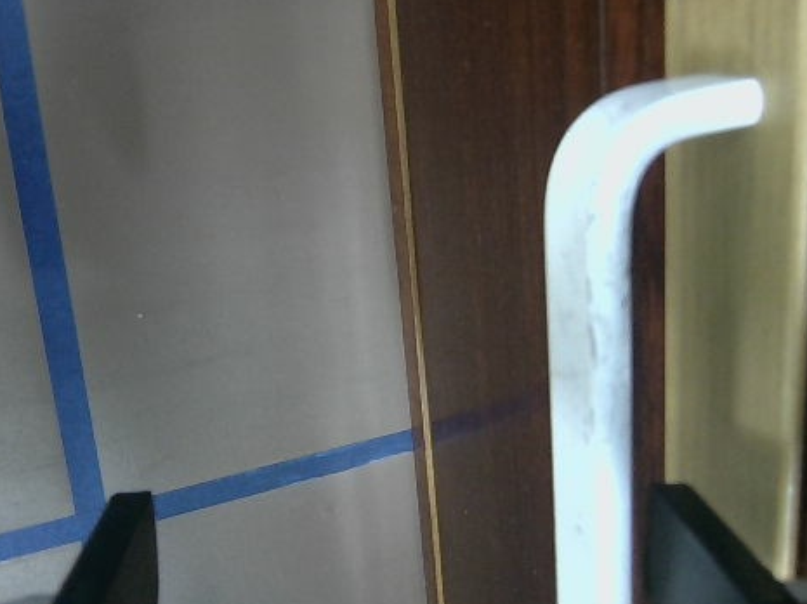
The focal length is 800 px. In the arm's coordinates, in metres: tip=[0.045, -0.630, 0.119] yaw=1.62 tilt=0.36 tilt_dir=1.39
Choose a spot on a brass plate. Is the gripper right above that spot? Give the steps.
Brass plate: pixel (745, 316)
Going straight down, the gripper lands at: (246, 322)
Error right in the image: about 0.045 m
Error up in the image: about 0.045 m
Image right, in the arm's axes = (cos(yaw), sin(yaw)) = (cos(1.62), sin(1.62)) = (-0.049, 0.999)
Image up, in the arm's axes = (-sin(yaw), cos(yaw)) = (-0.999, -0.049)
Move = error right * image right + error up * image up = 0.045 * (-0.049, 0.999) + 0.045 * (-0.999, -0.049) = (-0.047, 0.043) m
Target = tip + move = (0.045, -0.630) + (-0.047, 0.043) = (-0.002, -0.587) m
Length of the move = sqrt((-0.047)^2 + 0.043^2) = 0.064 m
Lined up (within 0.02 m)? 0.064 >= 0.02, so no
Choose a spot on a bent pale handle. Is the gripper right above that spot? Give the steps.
Bent pale handle: pixel (589, 316)
Going straight down, the gripper lands at: (246, 322)
Error right in the image: about 0.017 m
Error up in the image: about 0.048 m
Image right, in the arm's axes = (cos(yaw), sin(yaw)) = (cos(1.62), sin(1.62)) = (-0.049, 0.999)
Image up, in the arm's axes = (-sin(yaw), cos(yaw)) = (-0.999, -0.049)
Move = error right * image right + error up * image up = 0.017 * (-0.049, 0.999) + 0.048 * (-0.999, -0.049) = (-0.049, 0.015) m
Target = tip + move = (0.045, -0.630) + (-0.049, 0.015) = (-0.004, -0.615) m
Length of the move = sqrt((-0.049)^2 + 0.015^2) = 0.051 m
Lined up (within 0.02 m)? 0.051 >= 0.02, so no
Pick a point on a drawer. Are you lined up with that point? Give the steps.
Drawer: pixel (502, 59)
Going straight down, the gripper lands at: (246, 322)
Error right in the image: about 0.048 m
Error up in the image: about 0.087 m
Image right, in the arm's axes = (cos(yaw), sin(yaw)) = (cos(1.62), sin(1.62)) = (-0.049, 0.999)
Image up, in the arm's axes = (-sin(yaw), cos(yaw)) = (-0.999, -0.049)
Move = error right * image right + error up * image up = 0.048 * (-0.049, 0.999) + 0.087 * (-0.999, -0.049) = (-0.089, 0.044) m
Target = tip + move = (0.045, -0.630) + (-0.089, 0.044) = (-0.044, -0.586) m
Length of the move = sqrt((-0.089)^2 + 0.044^2) = 0.099 m
Lined up (within 0.02 m)? 0.099 >= 0.02, so no
